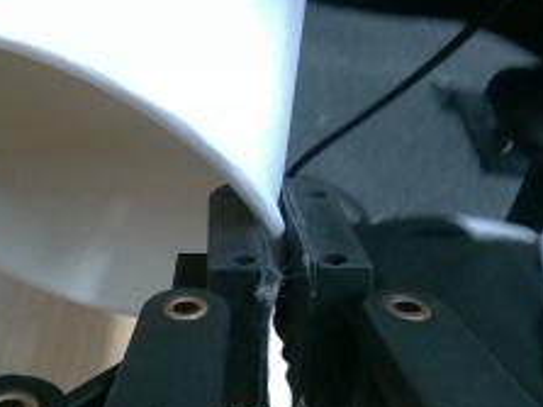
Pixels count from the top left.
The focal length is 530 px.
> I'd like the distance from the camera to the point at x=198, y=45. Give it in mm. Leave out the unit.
85
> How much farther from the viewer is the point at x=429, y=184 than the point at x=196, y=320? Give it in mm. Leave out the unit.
1400
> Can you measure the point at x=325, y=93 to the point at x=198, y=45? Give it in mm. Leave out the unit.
1435
